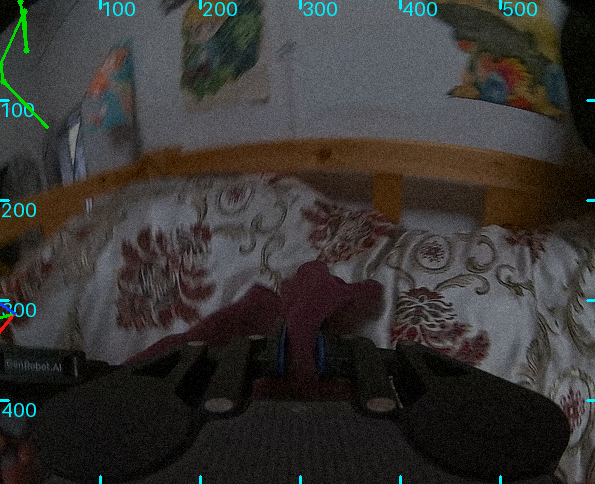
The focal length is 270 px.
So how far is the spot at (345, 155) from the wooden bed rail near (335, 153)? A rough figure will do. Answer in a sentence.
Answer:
The actual distance between the spot at (345, 155) and the wooden bed rail near (335, 153) is close to 18 millimeters.
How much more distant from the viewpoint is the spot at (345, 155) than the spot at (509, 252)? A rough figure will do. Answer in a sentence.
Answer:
Seen from the camera, the spot at (345, 155) lies further off than the spot at (509, 252) by about 139 millimeters.
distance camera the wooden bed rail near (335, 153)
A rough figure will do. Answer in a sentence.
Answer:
The camera sees the wooden bed rail near (335, 153) at a depth of 447 millimeters.
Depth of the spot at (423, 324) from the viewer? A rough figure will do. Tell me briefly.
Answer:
The scene depth at the spot at (423, 324) is 255 millimeters.
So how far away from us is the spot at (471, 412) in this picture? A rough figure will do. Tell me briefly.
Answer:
The scene depth at the spot at (471, 412) is 45 millimeters.
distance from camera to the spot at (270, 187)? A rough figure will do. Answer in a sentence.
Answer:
The spot at (270, 187) appears at a camera distance of 481 millimeters.
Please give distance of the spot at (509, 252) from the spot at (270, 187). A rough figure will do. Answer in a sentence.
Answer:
The direct distance between the spot at (509, 252) and the spot at (270, 187) works out to 403 millimeters.
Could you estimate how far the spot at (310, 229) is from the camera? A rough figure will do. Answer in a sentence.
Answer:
The range from the camera to the spot at (310, 229) is 445 millimeters.
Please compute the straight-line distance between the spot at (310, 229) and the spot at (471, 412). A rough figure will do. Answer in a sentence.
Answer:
The Euclidean distance from the spot at (310, 229) to the spot at (471, 412) measures 408 millimeters.
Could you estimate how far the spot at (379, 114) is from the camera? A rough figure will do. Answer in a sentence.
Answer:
Measured from the camera, the spot at (379, 114) is 444 millimeters away.
